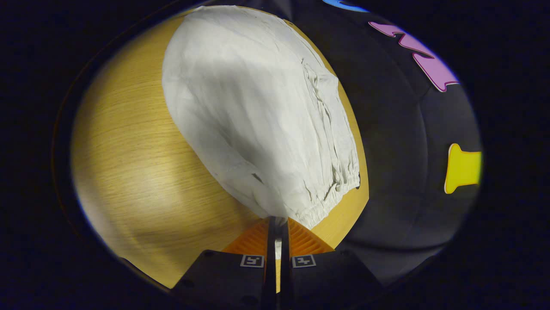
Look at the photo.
In this photo, of the spot at (207, 124) and the spot at (299, 173), the more distant one is the spot at (299, 173).
The distance from the camera to the spot at (327, 125) exceeds that to the spot at (280, 156) by 7.6 cm.
The camera's distance to the spot at (194, 216) comes out to 9.0 cm.
Between the spot at (197, 145) and the spot at (383, 101), the object deeper in the scene is the spot at (383, 101).
